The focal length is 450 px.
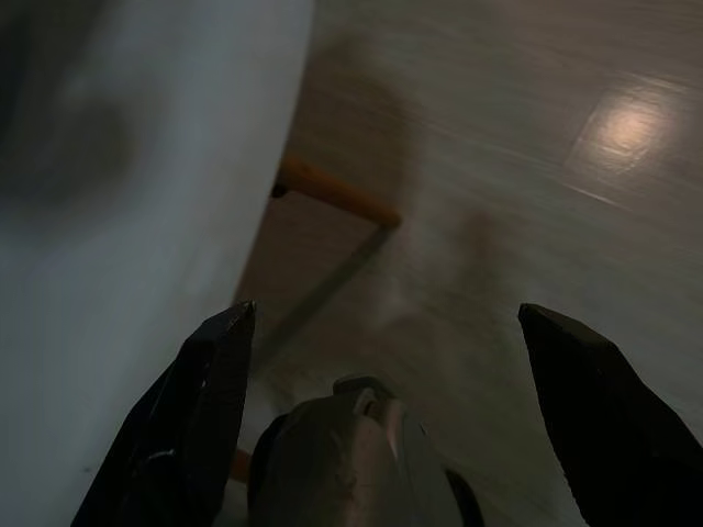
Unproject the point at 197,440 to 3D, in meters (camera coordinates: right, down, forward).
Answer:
(-0.025, 0.030, 0.072)

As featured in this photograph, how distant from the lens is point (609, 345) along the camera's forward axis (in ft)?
0.279

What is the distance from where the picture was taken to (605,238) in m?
0.493

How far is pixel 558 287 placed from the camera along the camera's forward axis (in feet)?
1.597

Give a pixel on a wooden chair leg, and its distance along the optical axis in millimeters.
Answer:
(330, 191), 404 millimeters

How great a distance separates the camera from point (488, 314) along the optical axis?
494 millimetres

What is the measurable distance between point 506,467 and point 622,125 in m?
0.412

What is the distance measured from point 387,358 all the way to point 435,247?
0.143m

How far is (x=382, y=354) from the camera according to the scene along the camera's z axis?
0.506 m

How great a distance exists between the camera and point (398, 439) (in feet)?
0.705

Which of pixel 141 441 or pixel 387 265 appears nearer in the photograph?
pixel 141 441

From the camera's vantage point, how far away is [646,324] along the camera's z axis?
17.94 inches

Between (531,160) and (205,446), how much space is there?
1.797 feet

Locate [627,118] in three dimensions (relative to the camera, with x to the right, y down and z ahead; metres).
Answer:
(0.332, -0.163, 0.532)

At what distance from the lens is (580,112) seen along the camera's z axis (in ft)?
1.804

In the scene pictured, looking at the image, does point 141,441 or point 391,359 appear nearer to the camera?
point 141,441

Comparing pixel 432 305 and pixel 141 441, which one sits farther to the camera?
pixel 432 305

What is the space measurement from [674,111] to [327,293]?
0.462m
